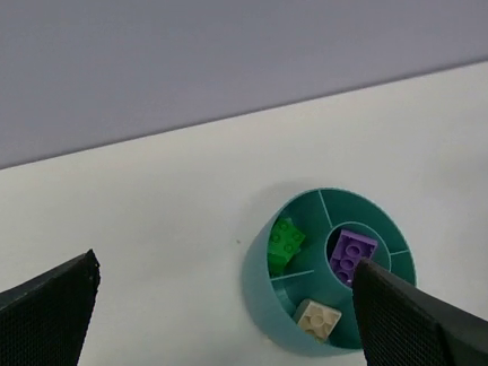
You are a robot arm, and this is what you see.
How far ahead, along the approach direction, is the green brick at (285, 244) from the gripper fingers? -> Approximately 166 mm.
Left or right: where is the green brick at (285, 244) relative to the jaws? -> right
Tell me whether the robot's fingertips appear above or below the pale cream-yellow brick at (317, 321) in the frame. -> In the frame, the robot's fingertips are above the pale cream-yellow brick at (317, 321).
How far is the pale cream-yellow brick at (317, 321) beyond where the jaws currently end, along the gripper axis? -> 93 mm.
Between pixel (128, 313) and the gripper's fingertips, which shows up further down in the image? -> In the image, pixel (128, 313) appears further down.
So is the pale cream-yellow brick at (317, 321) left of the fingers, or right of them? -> From what I can see, right.
